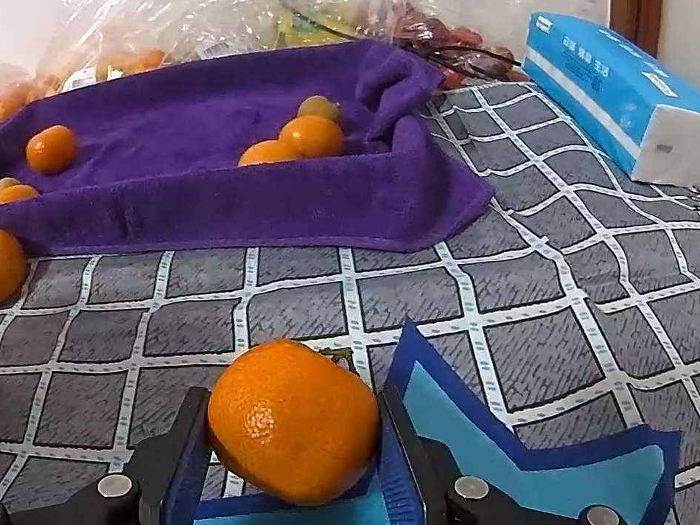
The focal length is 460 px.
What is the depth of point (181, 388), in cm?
15.6
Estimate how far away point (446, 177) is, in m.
0.210
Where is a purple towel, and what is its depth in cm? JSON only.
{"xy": [127, 190], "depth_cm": 20.3}
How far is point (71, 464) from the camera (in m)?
0.136
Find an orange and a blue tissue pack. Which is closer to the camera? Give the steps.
Orange: at (290, 420), depth ≈ 9.7 cm
Blue tissue pack: at (642, 114), depth ≈ 18.4 cm
Compare the depths: 9.7 < 18.4
Closer: orange
